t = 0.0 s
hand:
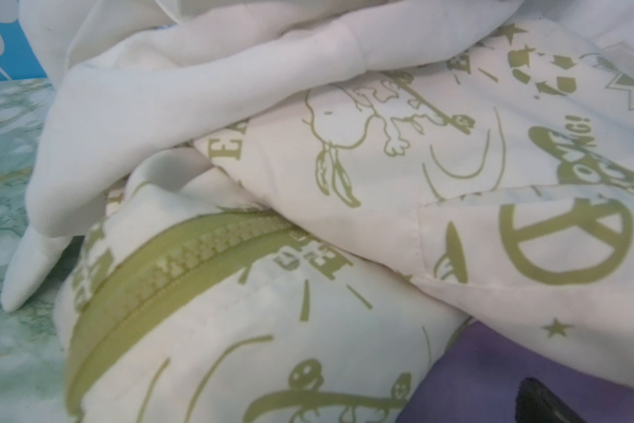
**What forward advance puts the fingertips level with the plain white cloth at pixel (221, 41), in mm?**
57

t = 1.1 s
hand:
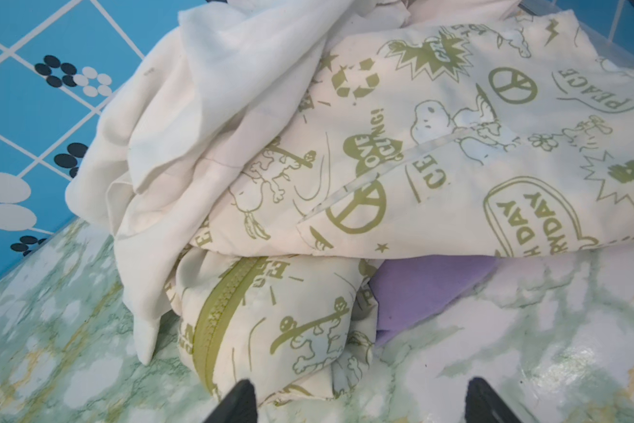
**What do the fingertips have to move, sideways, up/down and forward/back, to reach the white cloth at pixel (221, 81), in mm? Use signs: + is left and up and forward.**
+64, +70, +105

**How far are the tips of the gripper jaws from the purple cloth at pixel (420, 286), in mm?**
123

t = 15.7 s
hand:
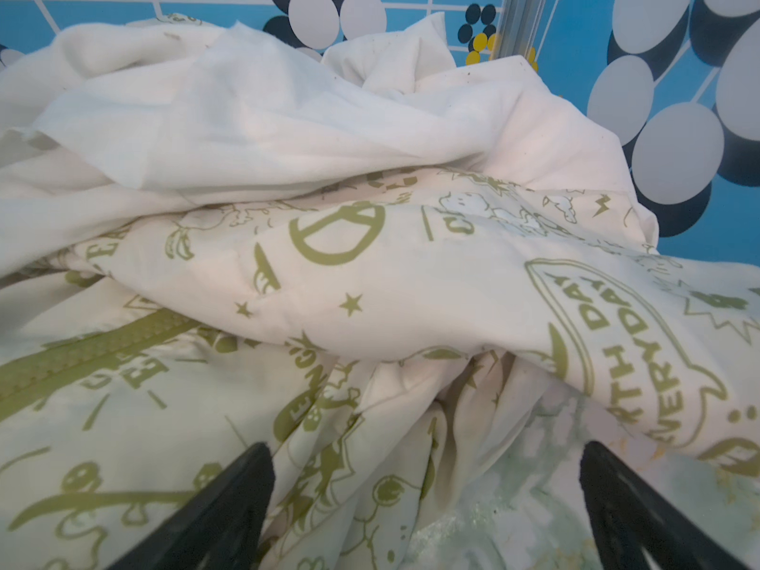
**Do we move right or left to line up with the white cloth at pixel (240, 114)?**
left

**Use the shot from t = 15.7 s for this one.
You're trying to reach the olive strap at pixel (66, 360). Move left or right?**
left

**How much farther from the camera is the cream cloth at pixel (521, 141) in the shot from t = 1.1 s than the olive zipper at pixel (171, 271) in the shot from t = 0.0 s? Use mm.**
88

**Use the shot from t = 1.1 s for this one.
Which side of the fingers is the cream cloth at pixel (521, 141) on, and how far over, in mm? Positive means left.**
-85

